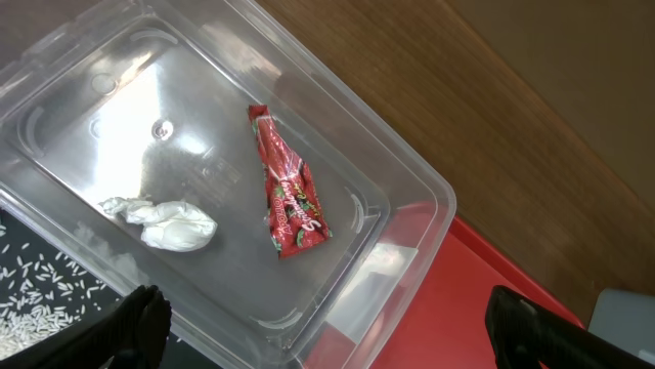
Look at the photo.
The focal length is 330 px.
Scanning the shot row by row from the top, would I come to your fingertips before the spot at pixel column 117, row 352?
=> yes
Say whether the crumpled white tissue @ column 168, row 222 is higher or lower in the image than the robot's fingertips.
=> higher
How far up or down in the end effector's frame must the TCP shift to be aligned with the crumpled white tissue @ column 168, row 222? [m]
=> 0.062 down
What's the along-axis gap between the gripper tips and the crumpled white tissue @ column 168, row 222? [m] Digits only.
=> 0.139
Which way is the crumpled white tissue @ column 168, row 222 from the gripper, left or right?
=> left
